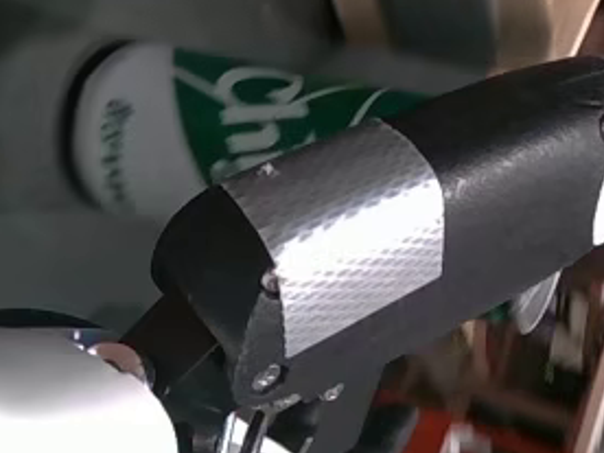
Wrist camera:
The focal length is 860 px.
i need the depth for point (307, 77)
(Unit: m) 0.221 meters
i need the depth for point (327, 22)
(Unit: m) 0.355 meters
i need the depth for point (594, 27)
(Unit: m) 1.784 meters
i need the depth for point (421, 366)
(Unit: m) 2.241 meters
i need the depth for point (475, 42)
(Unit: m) 0.325 meters
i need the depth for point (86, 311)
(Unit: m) 0.266 meters
